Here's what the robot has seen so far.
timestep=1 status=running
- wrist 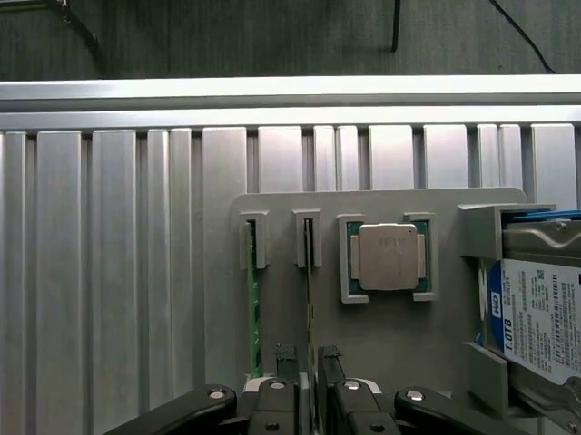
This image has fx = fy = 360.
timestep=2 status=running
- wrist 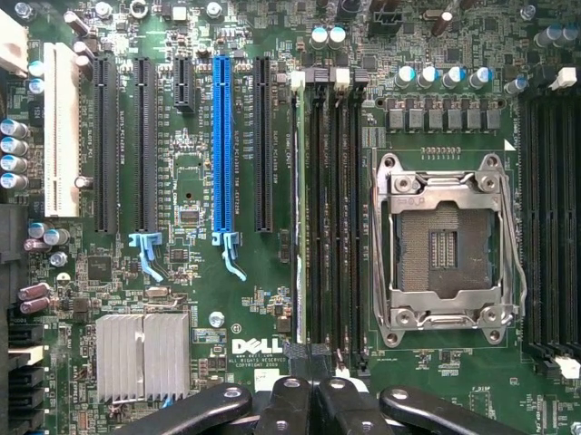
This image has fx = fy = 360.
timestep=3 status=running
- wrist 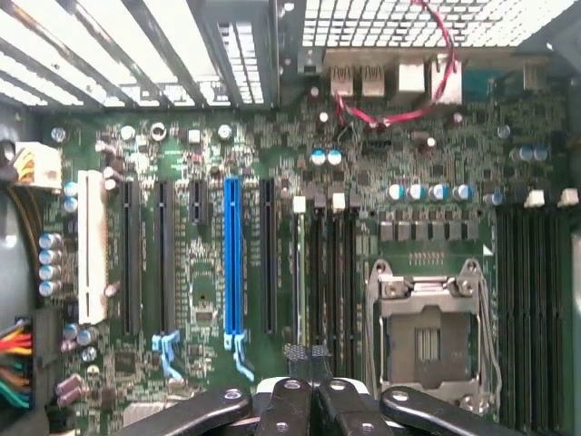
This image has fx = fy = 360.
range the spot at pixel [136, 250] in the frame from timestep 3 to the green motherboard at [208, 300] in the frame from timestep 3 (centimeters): 5
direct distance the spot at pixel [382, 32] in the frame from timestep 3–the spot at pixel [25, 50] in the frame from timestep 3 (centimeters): 15
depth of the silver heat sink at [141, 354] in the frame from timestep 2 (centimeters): 18
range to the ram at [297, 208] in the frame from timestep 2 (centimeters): 18
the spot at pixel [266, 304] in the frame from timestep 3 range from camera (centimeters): 21
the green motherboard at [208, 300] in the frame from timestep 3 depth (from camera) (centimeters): 22
